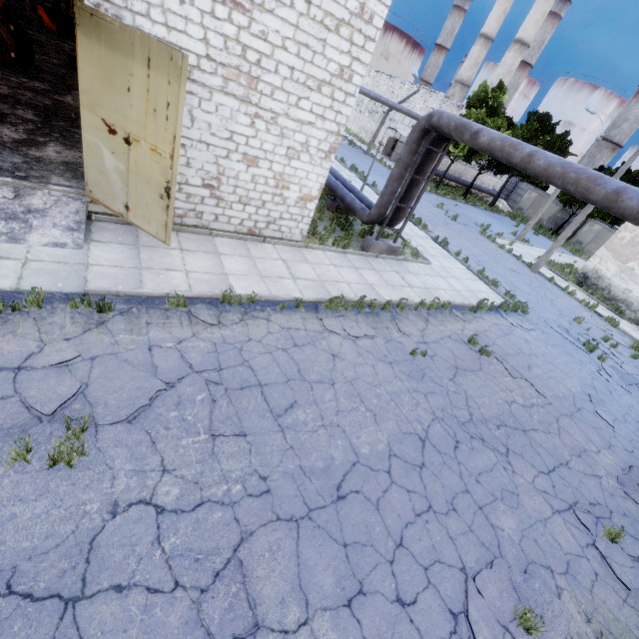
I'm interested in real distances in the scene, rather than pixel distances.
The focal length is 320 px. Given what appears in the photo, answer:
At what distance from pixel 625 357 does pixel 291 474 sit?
17895 millimetres

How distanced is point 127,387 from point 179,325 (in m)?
1.74

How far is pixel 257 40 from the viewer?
295 inches

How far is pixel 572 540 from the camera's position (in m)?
6.00

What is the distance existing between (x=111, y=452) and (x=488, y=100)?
38.6m

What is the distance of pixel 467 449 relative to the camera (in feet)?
22.4

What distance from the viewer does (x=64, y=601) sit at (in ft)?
10.5

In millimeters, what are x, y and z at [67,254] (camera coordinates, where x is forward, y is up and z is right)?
(6938, 1420, -5474)

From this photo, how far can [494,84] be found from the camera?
48281mm

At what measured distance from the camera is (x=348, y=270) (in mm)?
11430

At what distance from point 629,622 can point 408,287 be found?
9475 millimetres

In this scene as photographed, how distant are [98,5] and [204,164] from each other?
132 inches

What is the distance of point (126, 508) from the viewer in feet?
13.0

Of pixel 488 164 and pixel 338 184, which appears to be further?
pixel 488 164

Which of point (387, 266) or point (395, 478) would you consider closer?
point (395, 478)

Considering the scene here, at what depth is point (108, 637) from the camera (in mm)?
3133

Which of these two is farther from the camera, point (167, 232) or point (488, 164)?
point (488, 164)

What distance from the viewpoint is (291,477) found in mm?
4984

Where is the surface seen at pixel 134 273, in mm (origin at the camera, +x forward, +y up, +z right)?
(7250, 1054, -4203)

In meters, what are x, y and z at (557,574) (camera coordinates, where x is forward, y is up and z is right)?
(5.37, -4.29, 4.00)

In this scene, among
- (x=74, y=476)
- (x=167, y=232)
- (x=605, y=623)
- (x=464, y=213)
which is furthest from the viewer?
(x=464, y=213)

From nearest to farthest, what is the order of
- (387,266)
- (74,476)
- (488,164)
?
(74,476) → (387,266) → (488,164)

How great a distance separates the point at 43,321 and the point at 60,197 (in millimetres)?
4157
